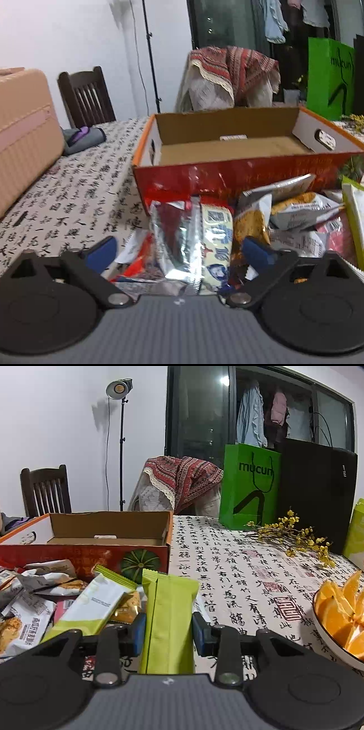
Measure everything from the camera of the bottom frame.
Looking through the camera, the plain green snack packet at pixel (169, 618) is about 12.6 centimeters away.
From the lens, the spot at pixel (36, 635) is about 16.2 centimeters away.
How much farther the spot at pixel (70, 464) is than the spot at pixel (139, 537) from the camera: 73.7 centimeters.
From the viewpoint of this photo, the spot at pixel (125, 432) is 160.5 centimeters away.
